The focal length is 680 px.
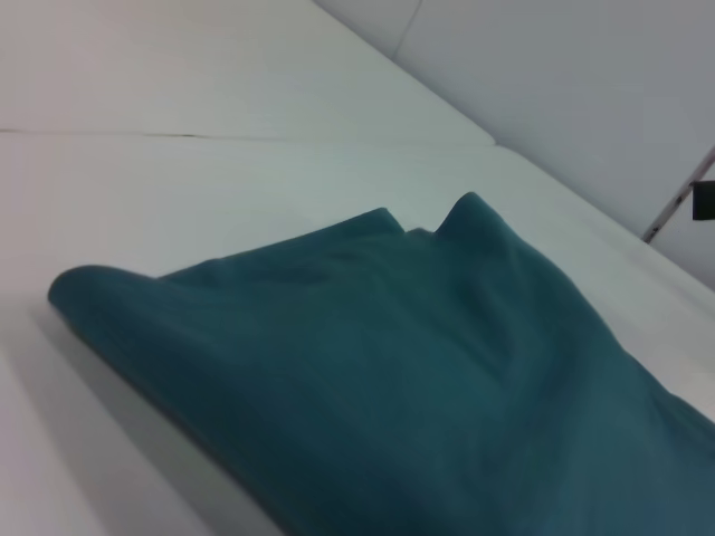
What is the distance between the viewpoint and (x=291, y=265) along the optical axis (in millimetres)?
351

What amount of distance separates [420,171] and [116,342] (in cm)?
38.1

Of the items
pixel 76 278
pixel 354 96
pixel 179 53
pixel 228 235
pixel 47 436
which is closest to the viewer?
pixel 47 436

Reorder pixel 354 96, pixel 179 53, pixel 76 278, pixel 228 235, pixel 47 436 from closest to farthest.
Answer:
1. pixel 47 436
2. pixel 76 278
3. pixel 228 235
4. pixel 179 53
5. pixel 354 96

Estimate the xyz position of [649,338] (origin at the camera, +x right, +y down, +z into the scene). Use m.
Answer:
(0.220, 0.049, 0.504)

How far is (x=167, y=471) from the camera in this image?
21.9 cm

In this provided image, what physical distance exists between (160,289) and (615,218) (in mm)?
596

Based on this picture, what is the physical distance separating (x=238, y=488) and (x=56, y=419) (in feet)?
0.20

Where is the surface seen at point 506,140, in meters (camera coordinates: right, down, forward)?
(0.183, -0.156, 0.800)

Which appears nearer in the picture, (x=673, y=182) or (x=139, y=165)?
(x=139, y=165)

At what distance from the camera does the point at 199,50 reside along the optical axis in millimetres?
562

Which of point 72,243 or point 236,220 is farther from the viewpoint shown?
point 236,220

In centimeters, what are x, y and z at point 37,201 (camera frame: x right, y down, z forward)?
(-13.8, -3.2, 30.3)

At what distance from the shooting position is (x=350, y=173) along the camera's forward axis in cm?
49.8

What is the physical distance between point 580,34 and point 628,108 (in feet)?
0.32

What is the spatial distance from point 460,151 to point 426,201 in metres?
0.18

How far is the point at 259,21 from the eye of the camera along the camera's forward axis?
72.8 cm

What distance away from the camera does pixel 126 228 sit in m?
0.32

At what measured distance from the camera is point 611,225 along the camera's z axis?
0.72 m

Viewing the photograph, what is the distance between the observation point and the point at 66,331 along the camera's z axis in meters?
0.25

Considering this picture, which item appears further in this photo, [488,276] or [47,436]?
[488,276]

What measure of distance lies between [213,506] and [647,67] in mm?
652

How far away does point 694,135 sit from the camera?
2.227 feet
